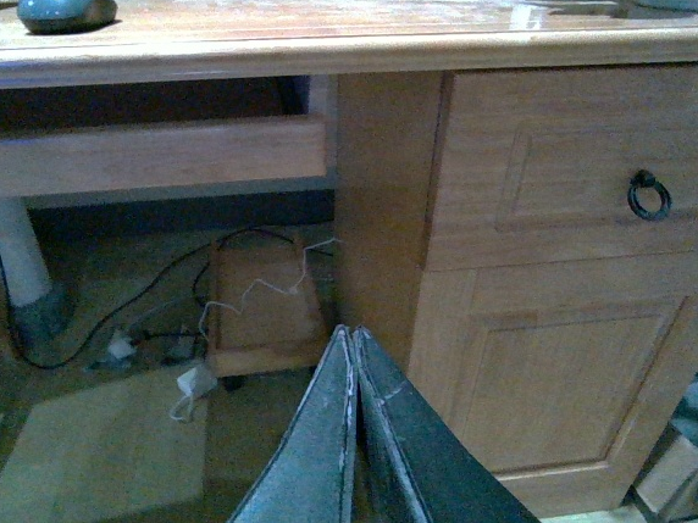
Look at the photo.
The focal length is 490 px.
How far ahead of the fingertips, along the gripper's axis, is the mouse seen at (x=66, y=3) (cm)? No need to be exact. 34
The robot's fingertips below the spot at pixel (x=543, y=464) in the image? no
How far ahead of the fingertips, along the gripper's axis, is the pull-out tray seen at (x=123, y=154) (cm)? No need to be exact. 26
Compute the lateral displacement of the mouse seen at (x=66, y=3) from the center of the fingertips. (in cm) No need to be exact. left by 20
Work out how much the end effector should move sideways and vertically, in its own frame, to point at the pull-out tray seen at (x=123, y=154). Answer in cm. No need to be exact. left by 14 and down by 5
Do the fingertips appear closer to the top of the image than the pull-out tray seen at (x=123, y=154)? no
